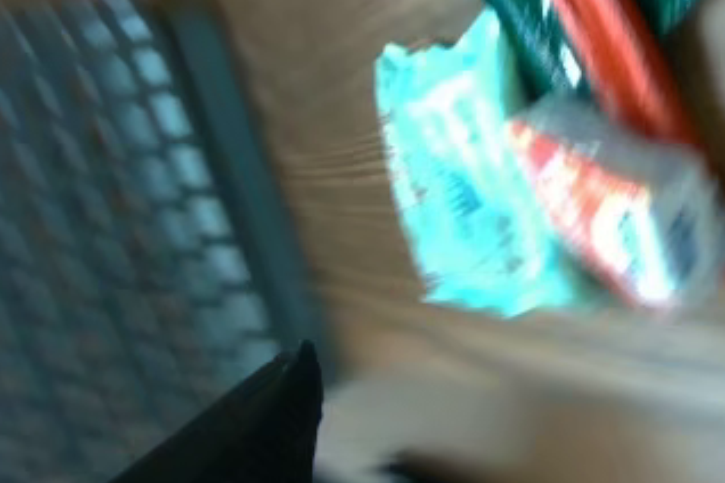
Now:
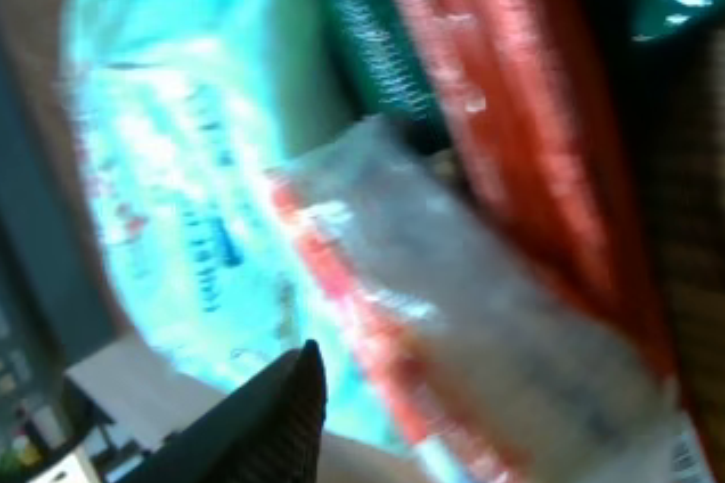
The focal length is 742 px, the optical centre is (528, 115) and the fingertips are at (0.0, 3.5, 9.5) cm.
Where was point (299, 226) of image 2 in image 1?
[526, 137]
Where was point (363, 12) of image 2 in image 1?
[540, 46]
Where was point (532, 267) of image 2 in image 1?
[635, 130]
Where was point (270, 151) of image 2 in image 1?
[499, 123]
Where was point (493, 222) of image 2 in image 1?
[616, 118]
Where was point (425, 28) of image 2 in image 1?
[576, 38]
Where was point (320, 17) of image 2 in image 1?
[515, 55]
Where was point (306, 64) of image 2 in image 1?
[511, 78]
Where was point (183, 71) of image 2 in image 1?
[450, 96]
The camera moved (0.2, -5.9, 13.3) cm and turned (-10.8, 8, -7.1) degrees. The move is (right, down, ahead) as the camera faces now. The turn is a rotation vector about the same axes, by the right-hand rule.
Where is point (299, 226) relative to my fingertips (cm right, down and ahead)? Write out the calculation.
Match in image 1: (526, 137)
Lens distortion: small
Without the rotation = (526, 137) rotated by (10.8, -8, 7.1) degrees = (427, -11)
Shift in y = -11 - 226 = -237 px
Pixels from centre = -11 - 115 = -126 px
Depth = (focal length × move down - pixels from centre × move ahead) / shift = (742 × (-5.9) - (-126) × 13.3) / (-237) = (-4377.8 - (-1675.8)) / (-237) = -2702 / (-237) = 11.4 cm
Right of the camera = (x - centre x) × depth / focal length = (299 - 528) × 11.4 / 742 = -3.5 cm
Down from the camera = (y - centre y) × depth / focal length = (226 - 115) × 11.4 / 742 = 1.7 cm
From the fingertips = (right, down, depth) - fingertips = (-3.5, 1.7, 11.4) - (0.0, 3.5, 9.5) = (-3.5, -1.8, 1.9) cm
Between the fingers? no
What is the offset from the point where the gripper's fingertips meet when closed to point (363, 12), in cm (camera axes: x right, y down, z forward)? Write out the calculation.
Match in image 1: (540, 46)
Lens distortion: small
Without the rotation = (540, 46) rotated by (10.8, -8, 7.1) degrees = (452, -105)
Shift in y = -105 - 12 = -117 px
Pixels from centre = -105 - 115 = -220 px
Depth = (focal length × move down - pixels from centre × move ahead) / shift = (742 × (-5.9) - (-220) × 13.3) / (-117) = (-4377.8 - (-2926)) / (-117) = -1451.8 / (-117) = 12.4 cm
Right of the camera = (x - centre x) × depth / focal length = (363 - 528) × 12.4 / 742 = -2.8 cm
Down from the camera = (y - centre y) × depth / focal length = (12 - 115) × 12.4 / 742 = -1.7 cm
From the fingertips = (right, down, depth) - fingertips = (-2.8, -1.7, 12.4) - (0.0, 3.5, 9.5) = (-2.8, -5.2, 2.9) cm
Between the fingers? no
